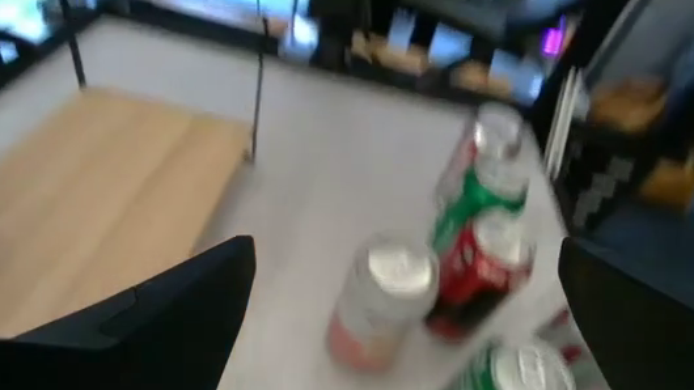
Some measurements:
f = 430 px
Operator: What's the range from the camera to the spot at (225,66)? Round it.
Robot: Approximately 65cm
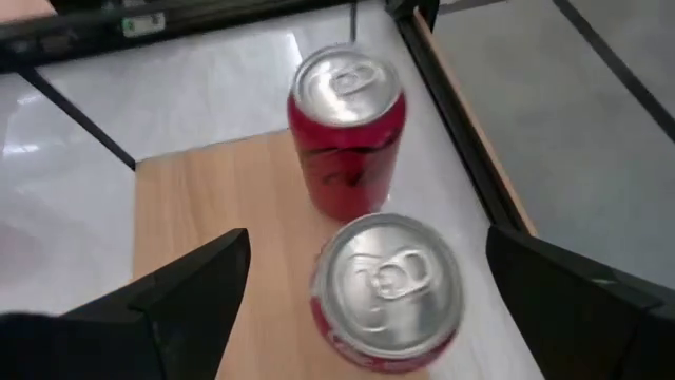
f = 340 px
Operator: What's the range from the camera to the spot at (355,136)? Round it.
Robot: Approximately 17cm
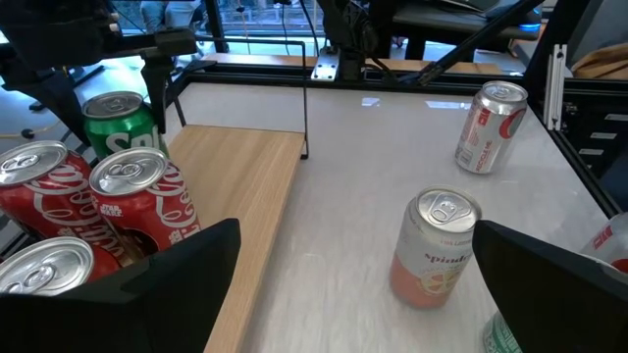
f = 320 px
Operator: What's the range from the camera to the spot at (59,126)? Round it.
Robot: Approximately 206cm
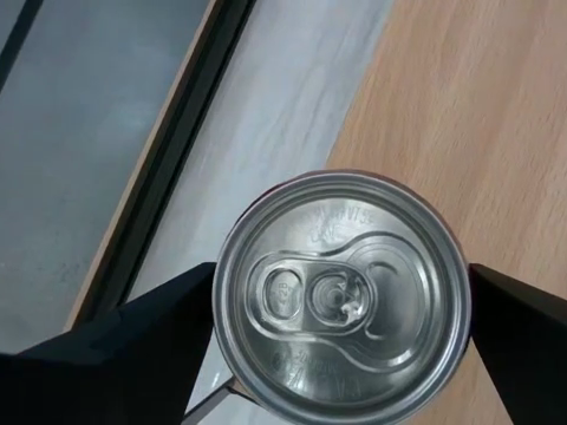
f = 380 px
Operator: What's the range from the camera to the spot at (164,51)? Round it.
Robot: Approximately 116cm
